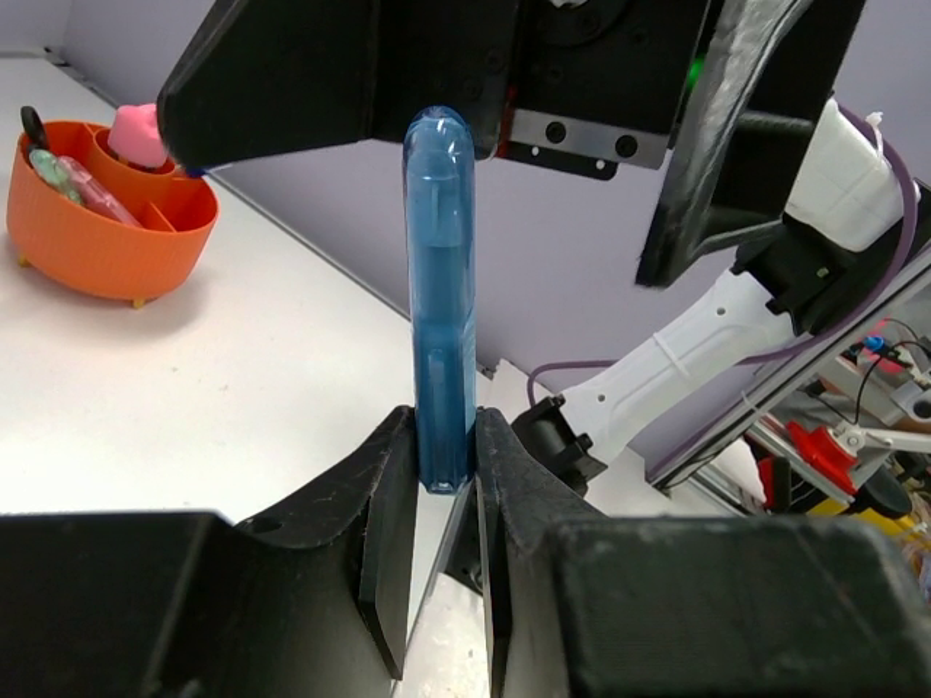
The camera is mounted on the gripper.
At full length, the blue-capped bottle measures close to 3 in.
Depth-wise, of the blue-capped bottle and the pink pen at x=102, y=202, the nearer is the blue-capped bottle.
